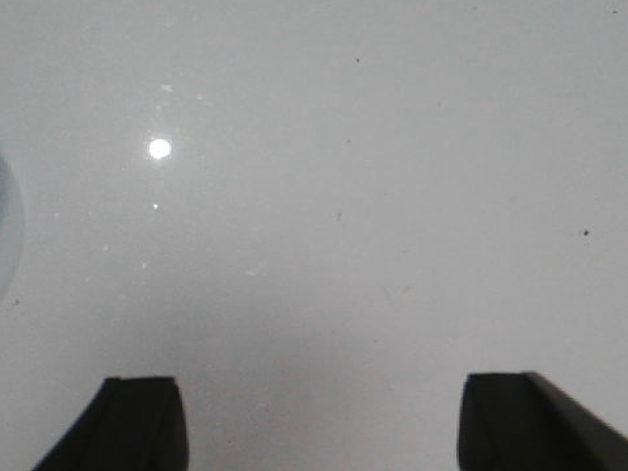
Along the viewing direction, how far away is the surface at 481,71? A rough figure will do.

That's 44 centimeters.

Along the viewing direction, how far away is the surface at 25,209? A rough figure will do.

That's 41 centimeters.

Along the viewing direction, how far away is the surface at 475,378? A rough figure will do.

That's 11 centimeters.

